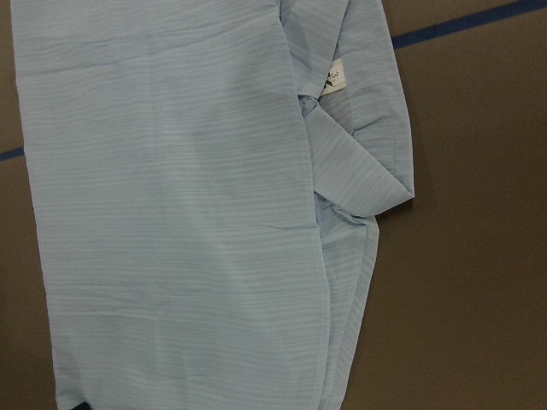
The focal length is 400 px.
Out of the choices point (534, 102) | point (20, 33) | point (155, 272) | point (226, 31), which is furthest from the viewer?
point (20, 33)

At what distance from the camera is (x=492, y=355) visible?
28.4 centimetres

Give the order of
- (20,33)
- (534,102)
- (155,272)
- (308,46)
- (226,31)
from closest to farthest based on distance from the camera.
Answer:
1. (534,102)
2. (308,46)
3. (226,31)
4. (155,272)
5. (20,33)

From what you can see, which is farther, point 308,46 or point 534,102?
point 308,46

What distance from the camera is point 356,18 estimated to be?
0.32 meters

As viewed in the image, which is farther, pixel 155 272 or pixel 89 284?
pixel 89 284

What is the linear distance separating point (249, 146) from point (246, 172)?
24 mm

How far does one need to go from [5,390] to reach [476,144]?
566 millimetres

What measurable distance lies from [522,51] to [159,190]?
12.73 inches

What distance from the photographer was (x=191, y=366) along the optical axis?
0.37 metres

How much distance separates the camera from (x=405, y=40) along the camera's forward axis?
0.31m

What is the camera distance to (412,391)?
0.996 ft

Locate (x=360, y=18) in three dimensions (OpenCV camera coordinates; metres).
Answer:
(0.068, -0.148, 0.315)

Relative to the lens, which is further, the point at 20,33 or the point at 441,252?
the point at 20,33

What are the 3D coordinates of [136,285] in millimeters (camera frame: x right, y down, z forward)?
(-139, 82, 397)

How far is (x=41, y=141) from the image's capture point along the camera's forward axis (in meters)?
0.44

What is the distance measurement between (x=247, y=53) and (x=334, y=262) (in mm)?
199

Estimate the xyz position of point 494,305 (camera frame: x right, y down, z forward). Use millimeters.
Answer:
(158, 73, 284)

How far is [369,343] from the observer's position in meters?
0.32

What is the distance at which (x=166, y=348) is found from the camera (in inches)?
15.01

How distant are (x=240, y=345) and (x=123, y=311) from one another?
0.13 metres

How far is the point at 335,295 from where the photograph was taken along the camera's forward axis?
323mm

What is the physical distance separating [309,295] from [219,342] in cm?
10.0
